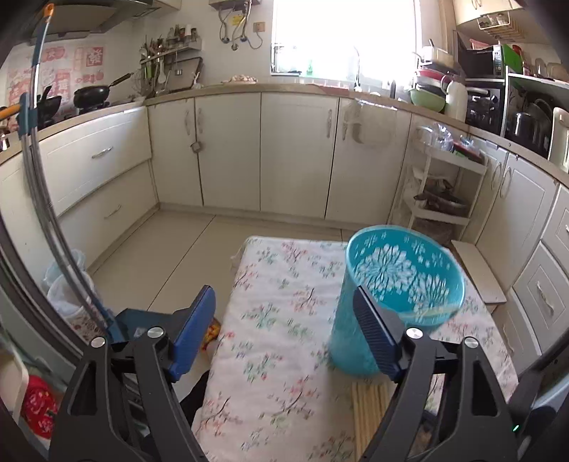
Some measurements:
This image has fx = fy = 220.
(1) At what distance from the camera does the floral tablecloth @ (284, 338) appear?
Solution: That's 27.2 centimetres.
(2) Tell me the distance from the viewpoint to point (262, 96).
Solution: About 89.6 centimetres from the camera.
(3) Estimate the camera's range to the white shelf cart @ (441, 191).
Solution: 82.6 centimetres from the camera.
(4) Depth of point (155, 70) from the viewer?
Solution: Depth: 111.3 centimetres.
